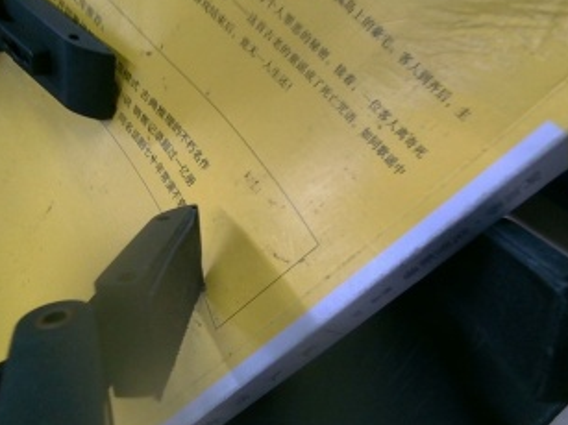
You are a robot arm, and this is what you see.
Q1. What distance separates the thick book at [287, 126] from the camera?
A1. Close to 95 millimetres.

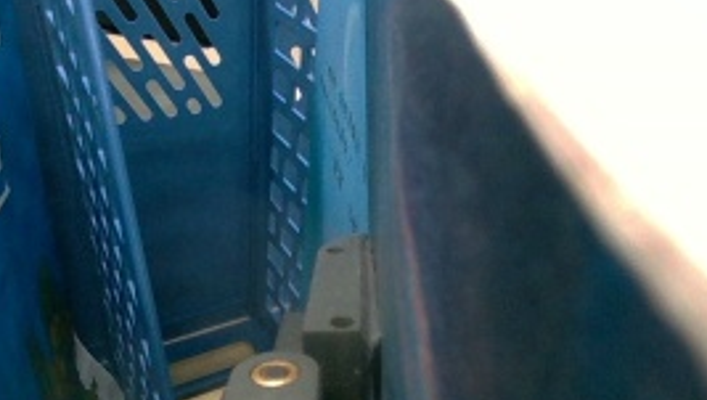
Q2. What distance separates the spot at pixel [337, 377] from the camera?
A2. Close to 88 millimetres.

